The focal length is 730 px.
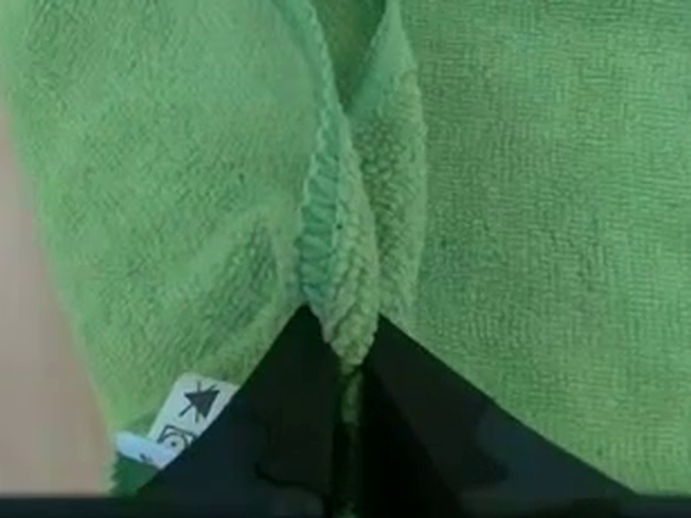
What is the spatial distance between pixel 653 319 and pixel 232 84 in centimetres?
10.8

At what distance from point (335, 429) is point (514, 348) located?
10.4 cm

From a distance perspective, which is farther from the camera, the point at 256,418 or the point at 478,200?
the point at 478,200

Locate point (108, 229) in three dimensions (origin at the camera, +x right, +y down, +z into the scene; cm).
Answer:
(-5.4, -0.7, 16.1)

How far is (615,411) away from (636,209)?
4.6cm

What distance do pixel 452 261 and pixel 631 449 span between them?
0.056 metres

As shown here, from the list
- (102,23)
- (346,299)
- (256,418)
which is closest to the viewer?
(256,418)

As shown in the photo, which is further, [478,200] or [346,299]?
[478,200]

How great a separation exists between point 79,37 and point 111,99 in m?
0.018

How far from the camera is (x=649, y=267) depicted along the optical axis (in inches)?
6.77

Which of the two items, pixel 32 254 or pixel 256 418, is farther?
pixel 32 254

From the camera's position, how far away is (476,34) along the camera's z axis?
0.176 meters

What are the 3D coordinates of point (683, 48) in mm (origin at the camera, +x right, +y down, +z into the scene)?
(81, -51, 179)

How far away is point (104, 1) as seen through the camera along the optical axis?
161mm

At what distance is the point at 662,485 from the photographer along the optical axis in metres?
0.168

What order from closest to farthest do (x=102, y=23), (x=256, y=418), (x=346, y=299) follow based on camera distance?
(x=256, y=418)
(x=346, y=299)
(x=102, y=23)

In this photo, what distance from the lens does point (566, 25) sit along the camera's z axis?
178 millimetres

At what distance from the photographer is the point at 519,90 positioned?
0.176m

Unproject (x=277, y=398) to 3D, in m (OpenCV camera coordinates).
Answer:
(-0.007, 0.014, 0.074)

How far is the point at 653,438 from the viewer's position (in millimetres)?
168

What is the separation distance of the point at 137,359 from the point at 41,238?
0.130 feet

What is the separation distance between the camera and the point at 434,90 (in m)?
0.173

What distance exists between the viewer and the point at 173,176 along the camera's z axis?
0.158 metres
